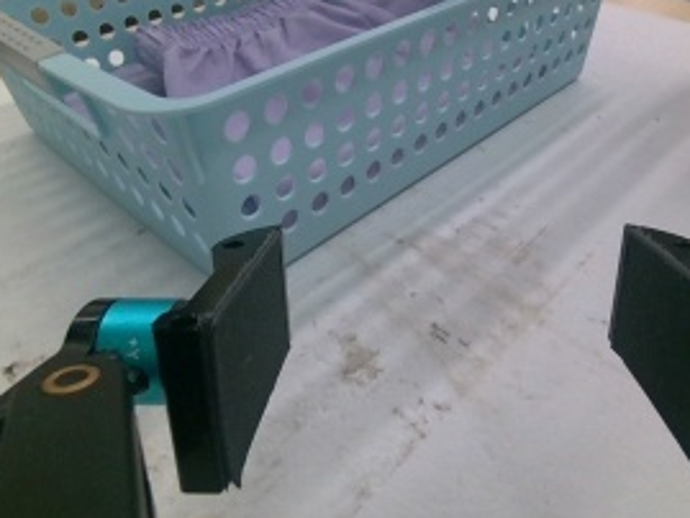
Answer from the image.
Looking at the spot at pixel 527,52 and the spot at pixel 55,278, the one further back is the spot at pixel 527,52.
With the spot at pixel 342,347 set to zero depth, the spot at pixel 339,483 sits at -0.04 m.
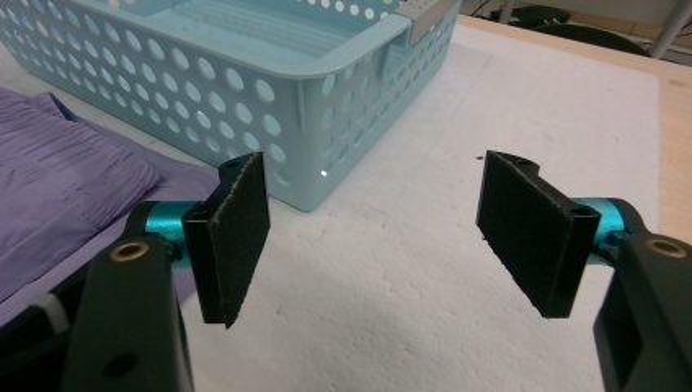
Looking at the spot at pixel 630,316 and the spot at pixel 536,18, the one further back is the spot at pixel 536,18.
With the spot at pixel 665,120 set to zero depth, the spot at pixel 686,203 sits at -0.08 m.
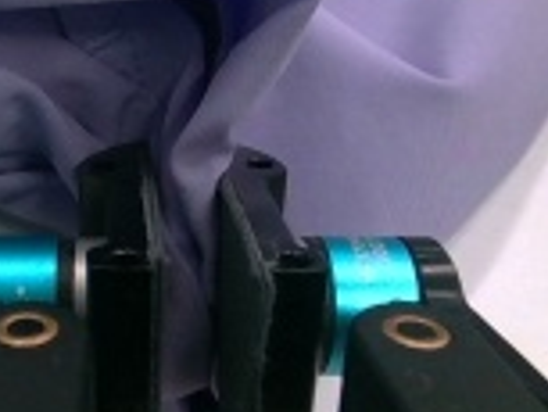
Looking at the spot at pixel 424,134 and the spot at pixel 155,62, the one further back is the spot at pixel 424,134.
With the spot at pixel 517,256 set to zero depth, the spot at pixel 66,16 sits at -0.04 m.
